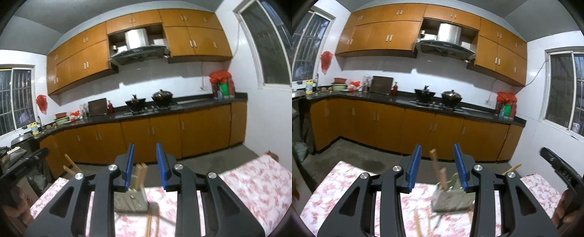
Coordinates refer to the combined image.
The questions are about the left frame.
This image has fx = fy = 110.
the surface at (172, 76) camera depth	1.81 m
farther-by the surface at (228, 140) vs the holder located at (130, 200)	1.11 m
the surface at (227, 47) distance from lens	1.22 m
camera-to-surface at (95, 115) distance	2.01 m
dist the surface at (146, 77) to the holder located at (130, 200)	1.86 m
sensor-to-surface at (146, 77) distance	1.86 m
the surface at (81, 48) camera range	1.46 m
